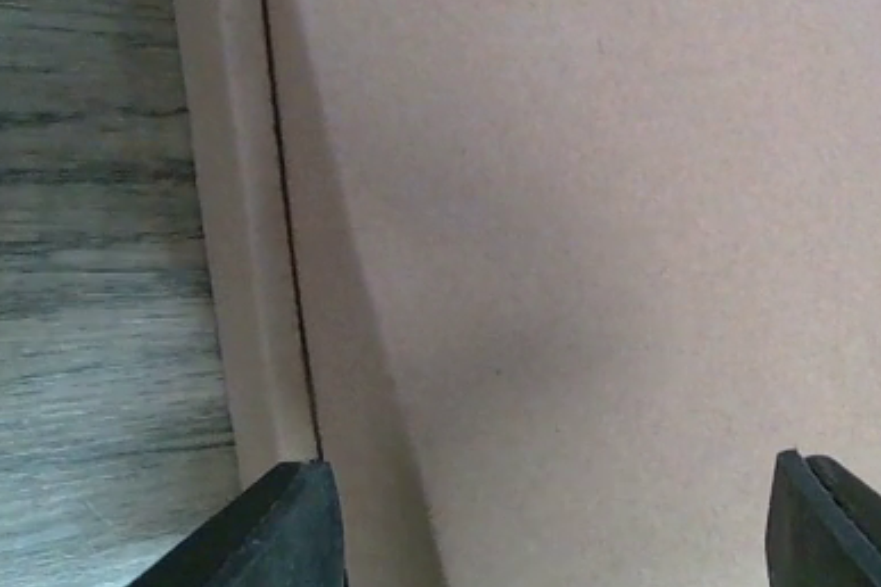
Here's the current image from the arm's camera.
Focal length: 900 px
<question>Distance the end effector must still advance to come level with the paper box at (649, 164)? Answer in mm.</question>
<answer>Around 54 mm forward.</answer>
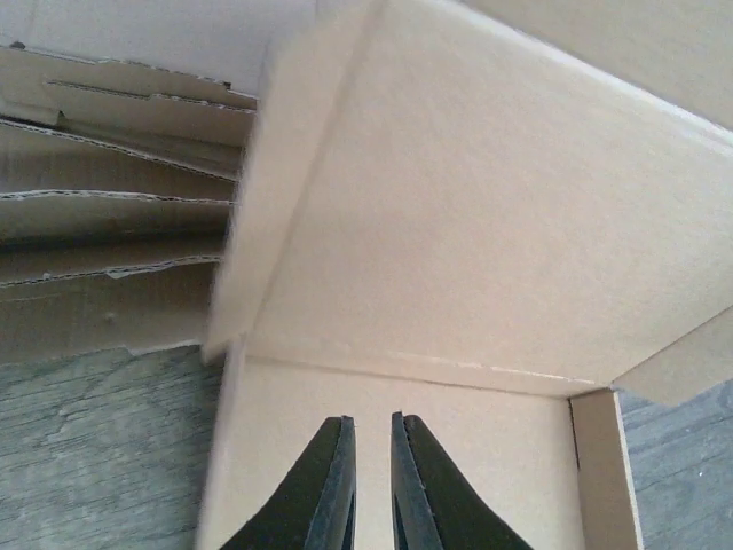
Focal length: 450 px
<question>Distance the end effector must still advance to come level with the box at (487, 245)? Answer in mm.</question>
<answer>Around 69 mm forward.</answer>
